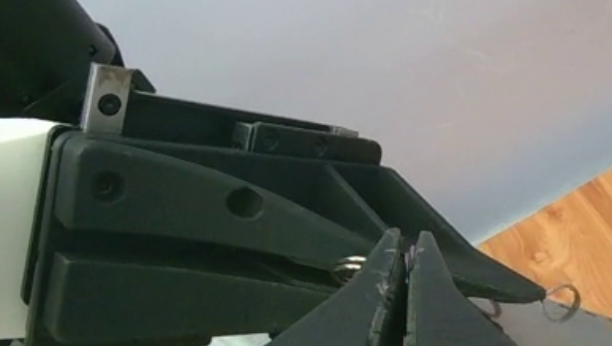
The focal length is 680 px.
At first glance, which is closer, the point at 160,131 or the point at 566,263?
the point at 160,131

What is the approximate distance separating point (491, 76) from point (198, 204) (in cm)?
60.5

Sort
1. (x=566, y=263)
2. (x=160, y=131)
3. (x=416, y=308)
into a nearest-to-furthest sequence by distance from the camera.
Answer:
(x=416, y=308), (x=160, y=131), (x=566, y=263)

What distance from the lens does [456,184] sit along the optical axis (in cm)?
79.4

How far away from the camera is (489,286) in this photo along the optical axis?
0.171m

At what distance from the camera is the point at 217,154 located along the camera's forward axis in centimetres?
19.7

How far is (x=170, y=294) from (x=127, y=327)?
0.013m

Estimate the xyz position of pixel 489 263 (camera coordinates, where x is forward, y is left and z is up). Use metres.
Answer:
(0.183, -0.051, -0.025)

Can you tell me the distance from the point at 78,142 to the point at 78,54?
0.088 meters

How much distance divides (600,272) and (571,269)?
31 mm

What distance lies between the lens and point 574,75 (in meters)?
0.730

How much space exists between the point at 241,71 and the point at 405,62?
0.170 metres

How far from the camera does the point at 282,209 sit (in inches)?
7.16

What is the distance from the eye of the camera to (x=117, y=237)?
0.185m

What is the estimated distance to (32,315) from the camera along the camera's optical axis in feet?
0.615

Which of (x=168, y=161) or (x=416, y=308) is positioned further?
(x=168, y=161)

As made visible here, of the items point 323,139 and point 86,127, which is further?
point 323,139

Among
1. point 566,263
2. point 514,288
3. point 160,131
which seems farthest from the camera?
point 566,263

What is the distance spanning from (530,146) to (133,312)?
66.7 centimetres

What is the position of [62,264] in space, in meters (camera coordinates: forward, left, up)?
(0.180, 0.058, -0.022)

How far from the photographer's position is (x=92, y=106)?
0.620 ft

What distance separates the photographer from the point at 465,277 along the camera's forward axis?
6.85 inches

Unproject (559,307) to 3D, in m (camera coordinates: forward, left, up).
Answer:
(0.170, -0.066, -0.035)
